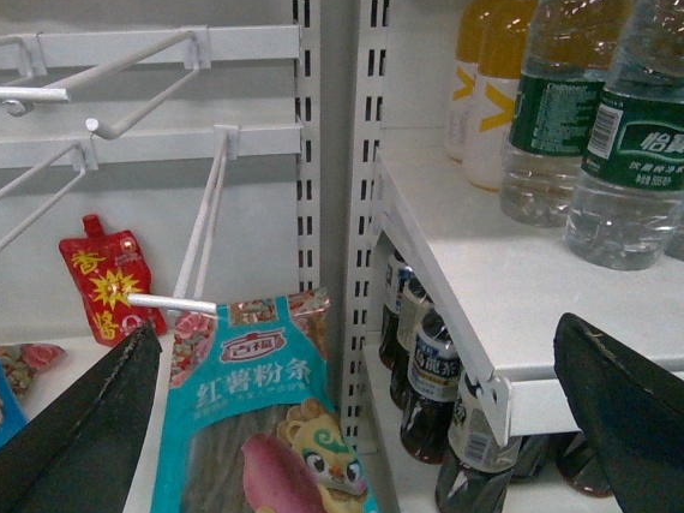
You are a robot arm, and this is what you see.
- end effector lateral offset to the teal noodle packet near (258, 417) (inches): left: 2.3
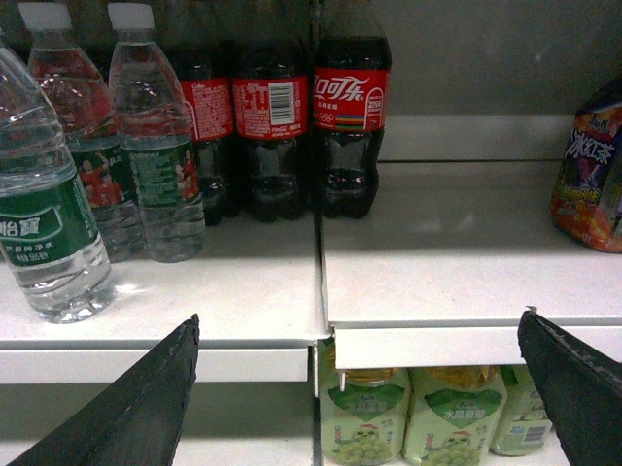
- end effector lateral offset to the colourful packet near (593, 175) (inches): right: 9.8
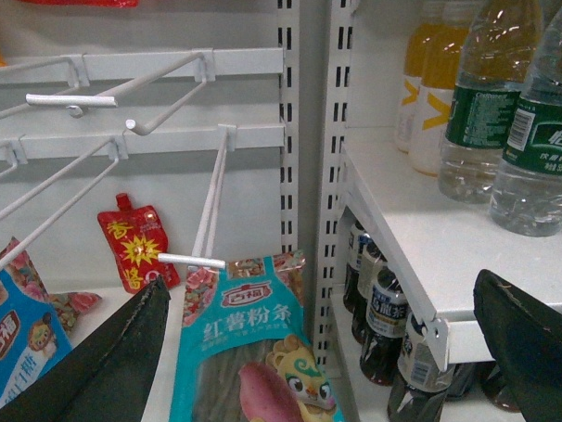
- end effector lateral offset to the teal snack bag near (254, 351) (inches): left: 1.9
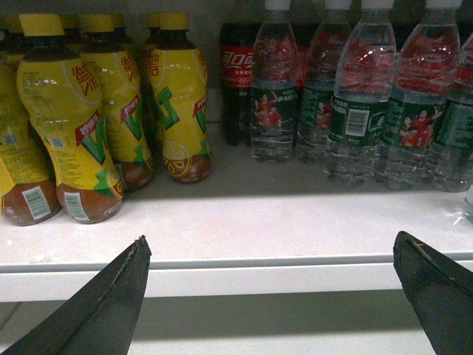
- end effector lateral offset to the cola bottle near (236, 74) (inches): left: 0.7
